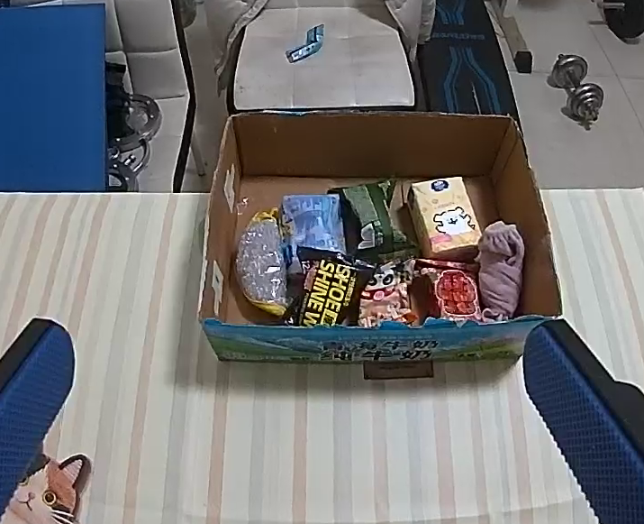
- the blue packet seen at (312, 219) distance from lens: 60.3 cm.
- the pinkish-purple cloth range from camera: 56.3 cm.
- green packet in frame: True.
